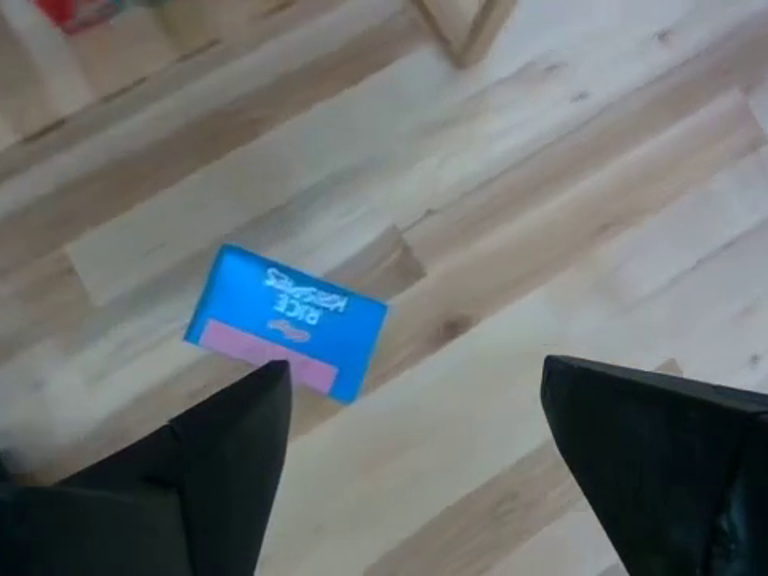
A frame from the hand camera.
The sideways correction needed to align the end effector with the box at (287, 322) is 4.3 centimeters left.
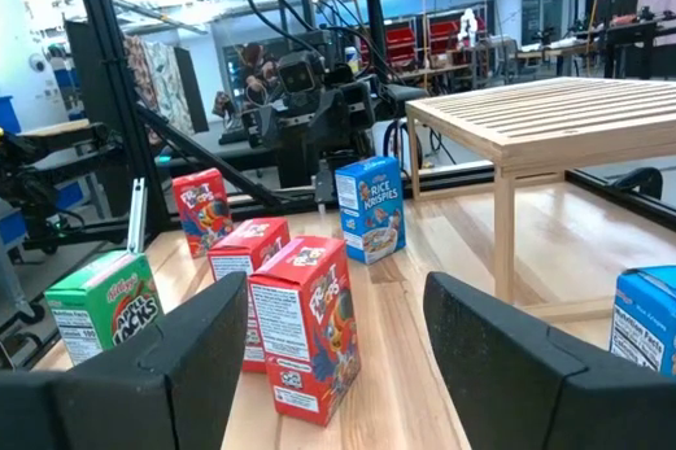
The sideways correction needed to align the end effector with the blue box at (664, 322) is 16.3 centimeters right.
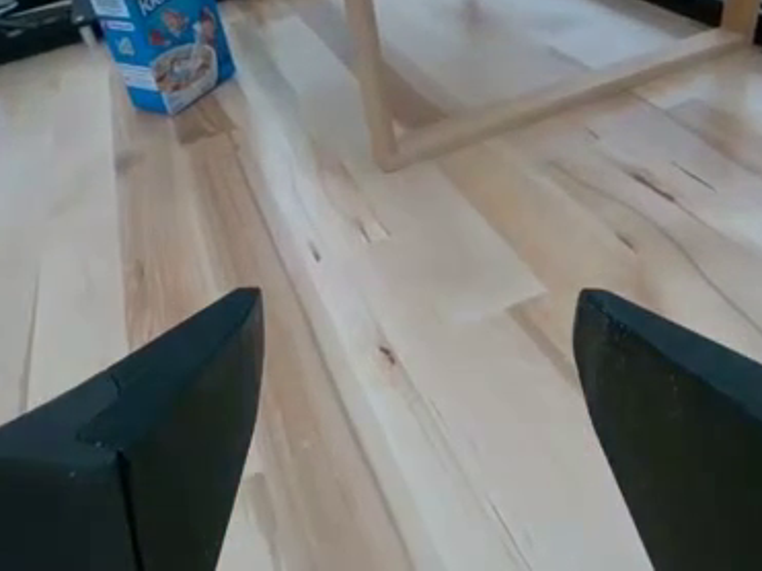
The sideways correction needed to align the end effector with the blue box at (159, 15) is 14.9 centimeters left.
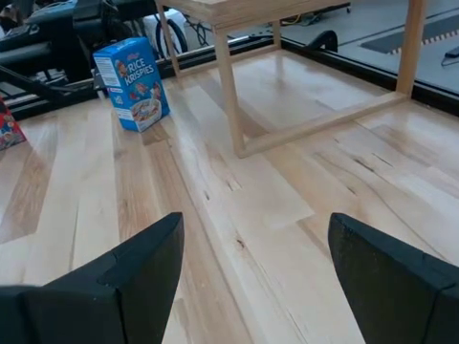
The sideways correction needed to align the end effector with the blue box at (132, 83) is 15.2 centimeters left.
